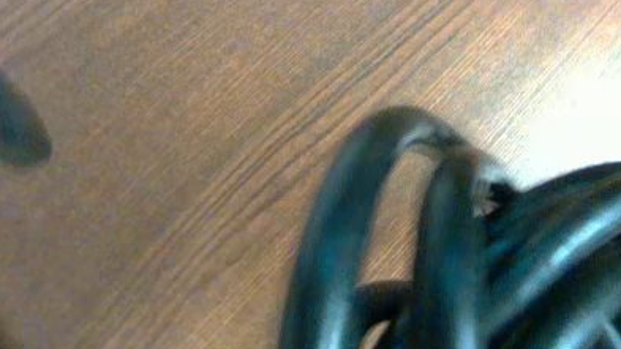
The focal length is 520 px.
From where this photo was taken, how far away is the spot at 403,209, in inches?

12.4 in

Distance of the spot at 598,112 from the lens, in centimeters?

34.0 cm

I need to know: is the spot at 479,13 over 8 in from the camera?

yes

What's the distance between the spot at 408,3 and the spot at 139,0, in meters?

0.169 m

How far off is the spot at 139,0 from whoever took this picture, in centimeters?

33.0 cm

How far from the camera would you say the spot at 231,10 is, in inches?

13.2 in

